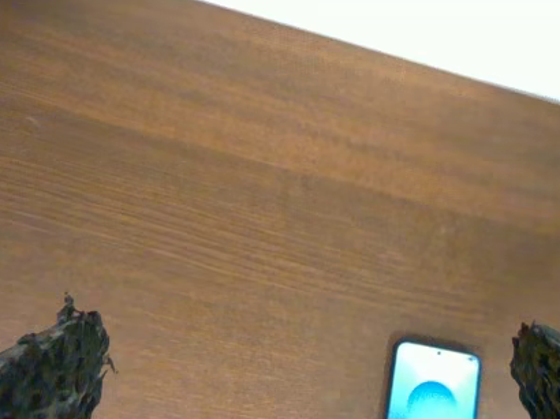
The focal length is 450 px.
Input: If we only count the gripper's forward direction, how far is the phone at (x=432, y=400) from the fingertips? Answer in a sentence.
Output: Ignoring sideways offset, the phone at (x=432, y=400) is ahead of the fingertips along the approach axis by 18.0 cm.
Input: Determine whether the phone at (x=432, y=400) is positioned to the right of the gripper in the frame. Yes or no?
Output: Yes.
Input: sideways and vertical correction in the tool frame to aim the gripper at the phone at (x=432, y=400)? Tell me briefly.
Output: You'd move 9.4 cm to the right and 24.5 cm down.
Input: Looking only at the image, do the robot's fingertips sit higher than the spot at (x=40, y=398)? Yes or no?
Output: Yes.
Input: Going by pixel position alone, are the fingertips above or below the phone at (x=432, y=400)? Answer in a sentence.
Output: The fingertips appear above the phone at (x=432, y=400) in the shot.
